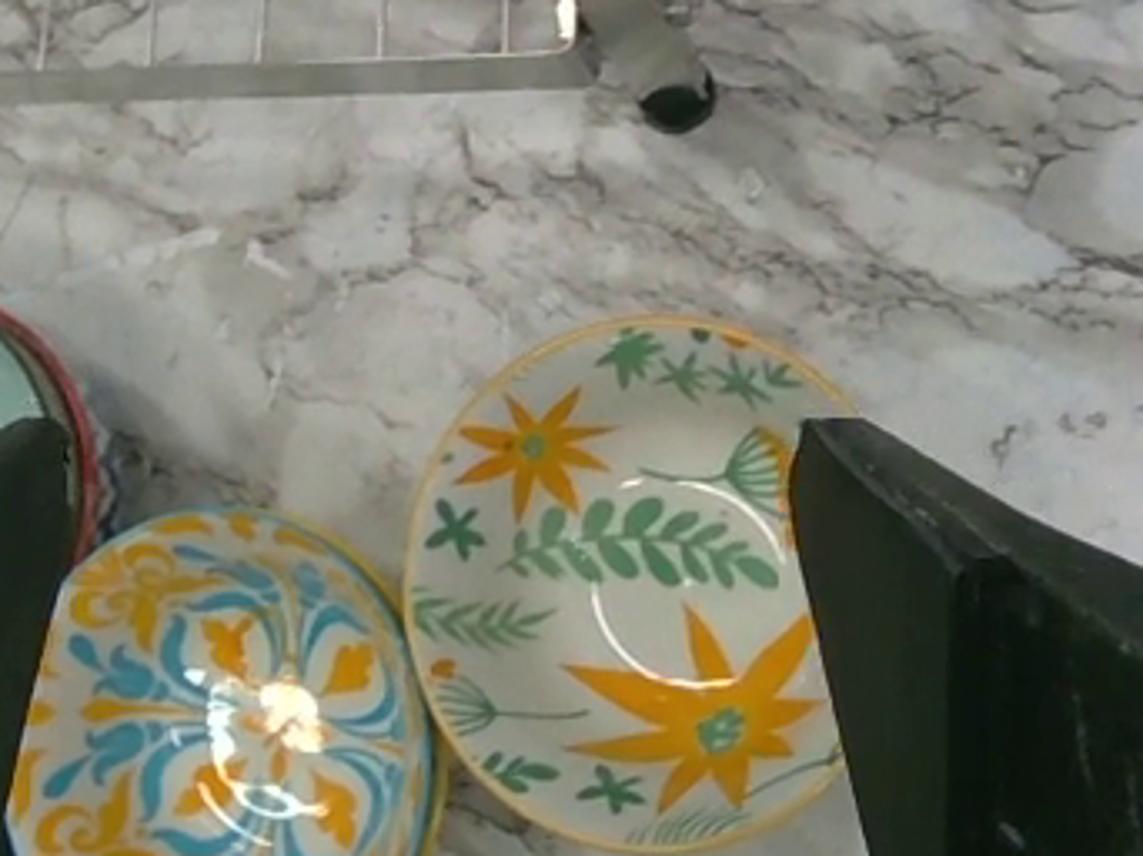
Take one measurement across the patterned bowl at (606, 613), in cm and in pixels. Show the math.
Actual size ≈ 12.1 cm
Edge pixels: (615, 847), (634, 319)
Size in the image = √((634 - 615)² + (847 - 319)²) = 528 px
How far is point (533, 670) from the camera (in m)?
0.338
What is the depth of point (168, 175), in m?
0.443
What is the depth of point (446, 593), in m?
0.328
